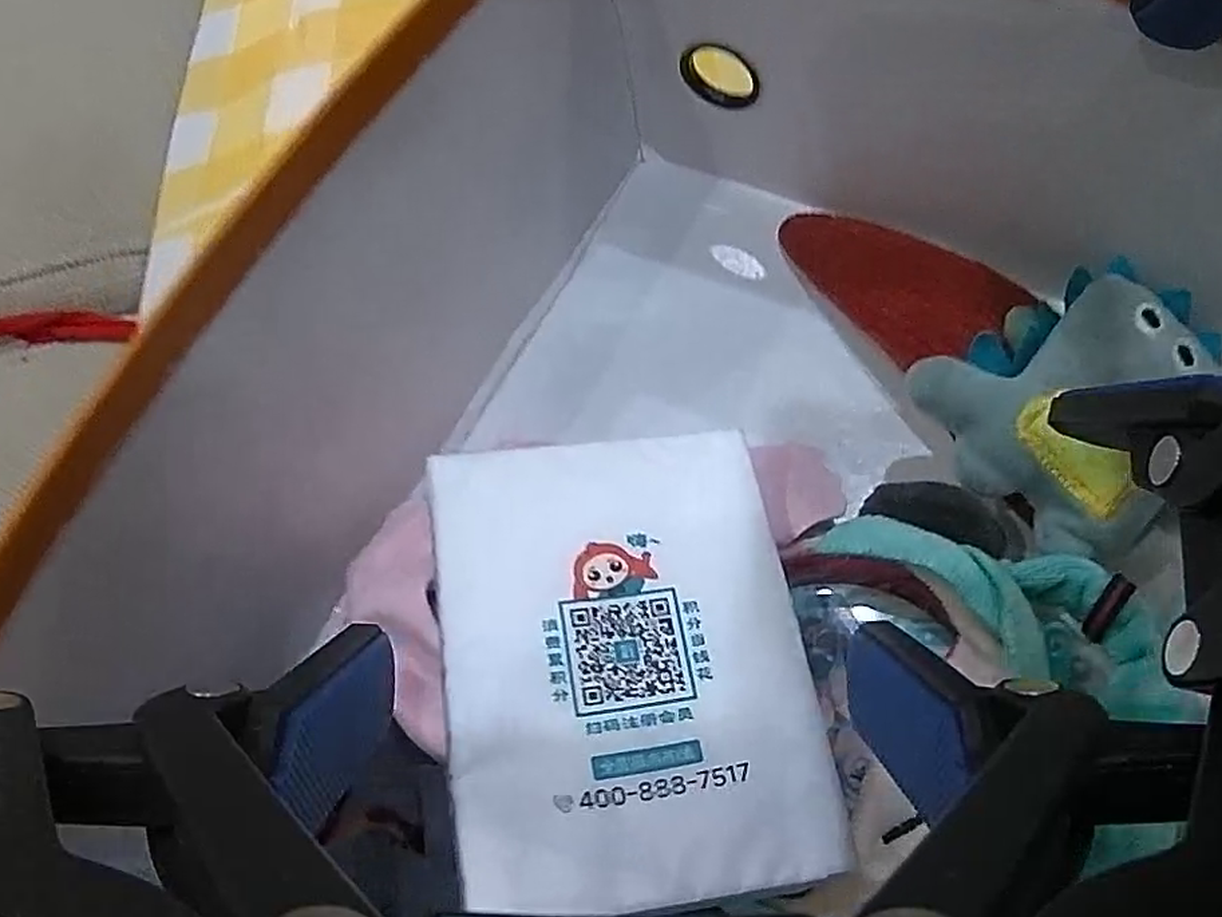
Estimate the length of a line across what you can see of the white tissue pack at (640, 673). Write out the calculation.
Real span ≈ 6.6 cm
Endpoints: (446, 695), (803, 655)
Span in pixels = √((803 − 446)² + (695 − 655)²) = 359 px
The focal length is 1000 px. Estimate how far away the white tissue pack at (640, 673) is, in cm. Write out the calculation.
Depth = focal length × real span ÷ span in pixels = 1000 × 6.6 ÷ 359 = 18.4 cm
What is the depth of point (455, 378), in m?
0.25
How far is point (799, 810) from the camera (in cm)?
15.8
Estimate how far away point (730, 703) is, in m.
0.17
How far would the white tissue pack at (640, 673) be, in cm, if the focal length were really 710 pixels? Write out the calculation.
Depth = focal length × real span ÷ span in pixels = 710 × 6.6 ÷ 359 = 13.1 cm
